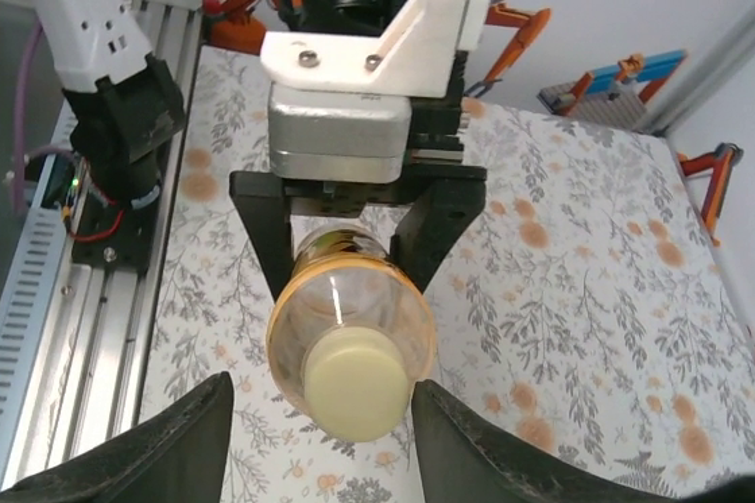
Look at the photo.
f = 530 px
**Question:** Ignore everything else; how wide is the pale yellow cap, in cm?
**Answer:** Around 3.0 cm

**Question:** I'd like the distance from the camera to the pale yellow cap. Answer in cm.
**Answer:** Around 14.6 cm

